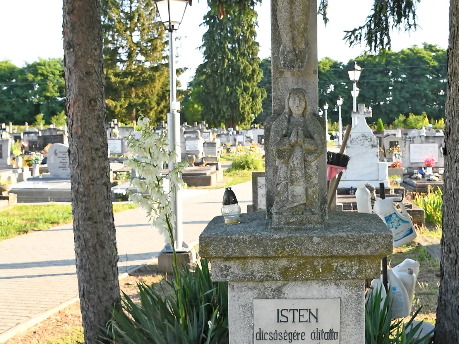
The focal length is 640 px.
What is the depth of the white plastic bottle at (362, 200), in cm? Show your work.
Opposite edges: (361, 183), (365, 213)
Real size ≈ 37.4 cm
Size in the image = √((365 - 361)² + (213 - 183)²) = 30 px
Depth = focal length · real size / size in the image = 640 · 37.4 / 30 = 797.9 cm
